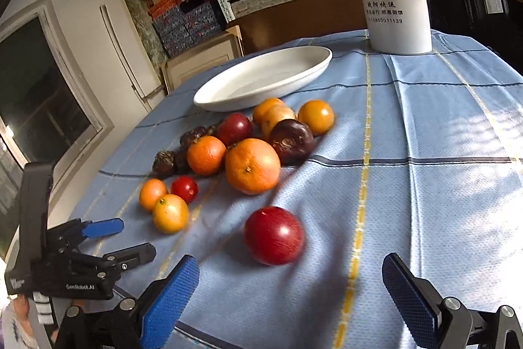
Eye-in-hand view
1. From where the camera sits, is the orange fruit at (252, 164) farther or closer than the white plate at (275, 74)?
A) closer
B) farther
A
2. Compared with 4 inches, is the orange fruit at (252, 164) narrower?
A) No
B) Yes
B
3. vertically in the picture, does the orange fruit at (252, 164) go down or up to reach the white plate at (275, 74)?
A) up
B) down
A
